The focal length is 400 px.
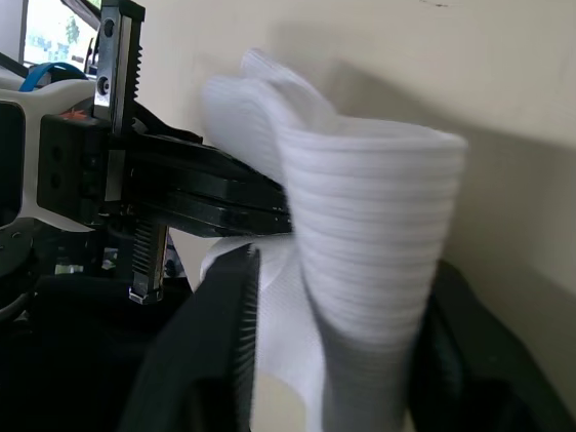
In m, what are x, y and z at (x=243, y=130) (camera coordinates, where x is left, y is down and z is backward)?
(0.014, -0.026, -0.123)

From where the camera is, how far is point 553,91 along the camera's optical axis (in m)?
0.076

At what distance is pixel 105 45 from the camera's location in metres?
0.139

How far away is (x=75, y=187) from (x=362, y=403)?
0.411 ft

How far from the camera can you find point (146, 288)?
0.174 meters

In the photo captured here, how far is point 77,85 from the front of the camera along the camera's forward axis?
0.542 feet

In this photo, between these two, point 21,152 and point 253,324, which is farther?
point 21,152

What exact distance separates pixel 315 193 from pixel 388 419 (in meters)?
0.042

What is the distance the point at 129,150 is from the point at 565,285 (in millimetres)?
137

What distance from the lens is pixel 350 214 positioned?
0.203 feet

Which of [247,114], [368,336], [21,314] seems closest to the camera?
[368,336]

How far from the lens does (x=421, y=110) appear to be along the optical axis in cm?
10.2

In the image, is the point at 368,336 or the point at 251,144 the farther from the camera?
the point at 251,144

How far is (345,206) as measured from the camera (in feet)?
0.203

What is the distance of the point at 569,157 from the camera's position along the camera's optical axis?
73mm

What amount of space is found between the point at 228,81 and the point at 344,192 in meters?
0.078

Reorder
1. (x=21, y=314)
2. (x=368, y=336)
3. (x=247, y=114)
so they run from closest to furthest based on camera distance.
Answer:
(x=368, y=336), (x=247, y=114), (x=21, y=314)

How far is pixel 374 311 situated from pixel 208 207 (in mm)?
82

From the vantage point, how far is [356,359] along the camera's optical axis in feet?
0.217

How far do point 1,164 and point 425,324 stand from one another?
146mm

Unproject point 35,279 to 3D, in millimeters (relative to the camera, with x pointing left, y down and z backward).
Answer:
(167, 42, -262)

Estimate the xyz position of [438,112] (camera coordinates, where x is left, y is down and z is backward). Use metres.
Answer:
(-0.036, -0.025, -0.097)
